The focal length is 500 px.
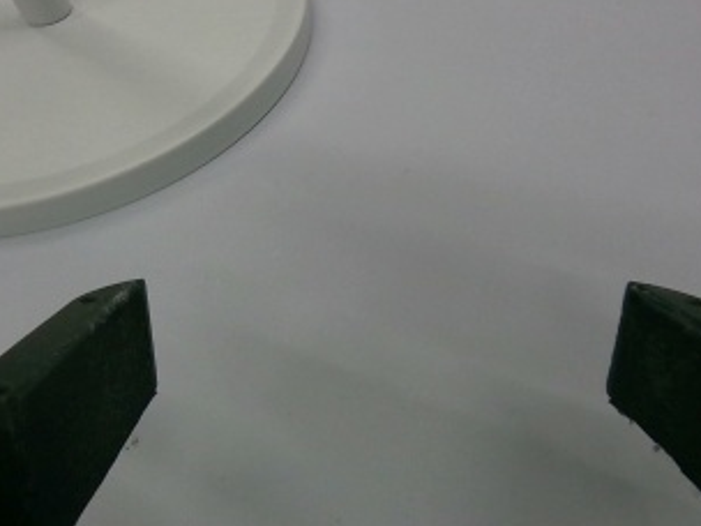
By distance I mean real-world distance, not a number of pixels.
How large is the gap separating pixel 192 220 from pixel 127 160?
0.086 feet

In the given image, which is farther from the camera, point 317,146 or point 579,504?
point 317,146

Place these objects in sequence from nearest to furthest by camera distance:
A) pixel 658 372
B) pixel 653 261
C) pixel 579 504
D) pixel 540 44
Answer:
pixel 658 372
pixel 579 504
pixel 653 261
pixel 540 44

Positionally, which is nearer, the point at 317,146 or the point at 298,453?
the point at 298,453

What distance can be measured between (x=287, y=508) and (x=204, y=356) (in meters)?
0.041

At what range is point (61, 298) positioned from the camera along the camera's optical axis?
133 millimetres

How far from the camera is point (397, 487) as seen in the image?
0.107 meters

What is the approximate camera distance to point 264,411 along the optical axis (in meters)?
0.116

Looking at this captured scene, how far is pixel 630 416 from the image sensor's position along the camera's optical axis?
3.35 inches

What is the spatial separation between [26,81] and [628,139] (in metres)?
0.204

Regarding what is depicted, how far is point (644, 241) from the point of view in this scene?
0.141 metres

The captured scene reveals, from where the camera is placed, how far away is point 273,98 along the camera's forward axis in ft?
0.564

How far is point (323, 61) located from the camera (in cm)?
18.7

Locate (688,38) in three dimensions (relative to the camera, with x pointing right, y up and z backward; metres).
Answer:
(0.127, 0.085, -0.193)

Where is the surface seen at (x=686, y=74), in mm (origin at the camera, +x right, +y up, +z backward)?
(119, 67, -181)

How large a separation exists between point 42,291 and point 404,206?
104 millimetres

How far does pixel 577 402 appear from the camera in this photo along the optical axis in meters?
0.117

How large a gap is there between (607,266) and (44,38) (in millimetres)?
209

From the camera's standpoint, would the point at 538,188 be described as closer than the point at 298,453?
No

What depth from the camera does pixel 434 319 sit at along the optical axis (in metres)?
0.129

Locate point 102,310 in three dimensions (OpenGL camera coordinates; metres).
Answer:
(-0.034, -0.007, -0.068)

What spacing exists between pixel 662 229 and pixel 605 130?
0.134 ft

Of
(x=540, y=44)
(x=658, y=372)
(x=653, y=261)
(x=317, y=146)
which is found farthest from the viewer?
(x=540, y=44)
